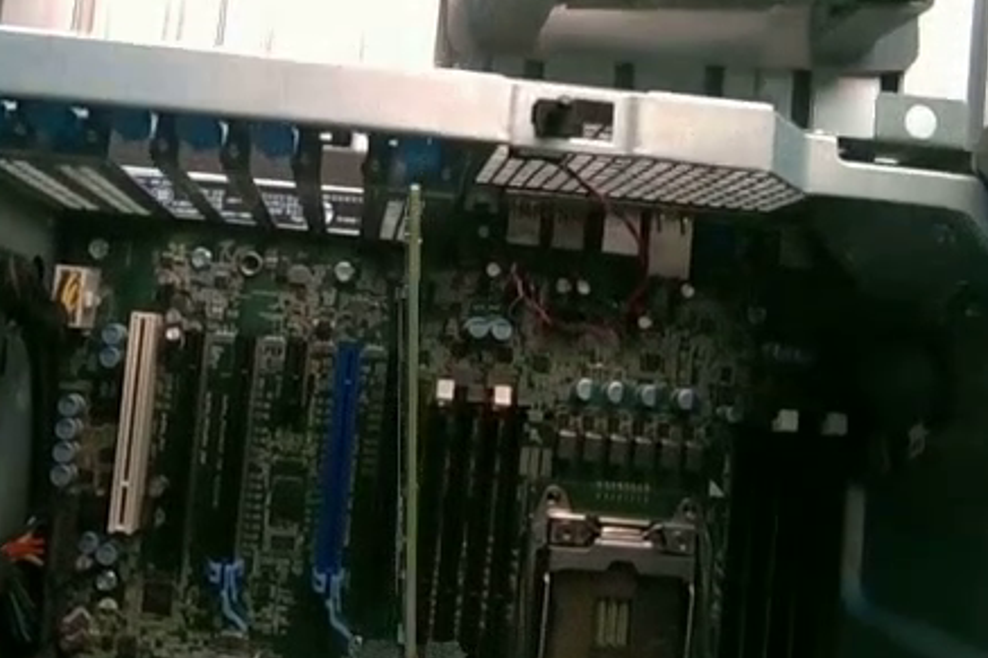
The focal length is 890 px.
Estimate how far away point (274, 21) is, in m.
0.39
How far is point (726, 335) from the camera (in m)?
0.37
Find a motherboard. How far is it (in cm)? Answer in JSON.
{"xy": [224, 566], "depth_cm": 34.7}
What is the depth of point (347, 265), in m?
0.36
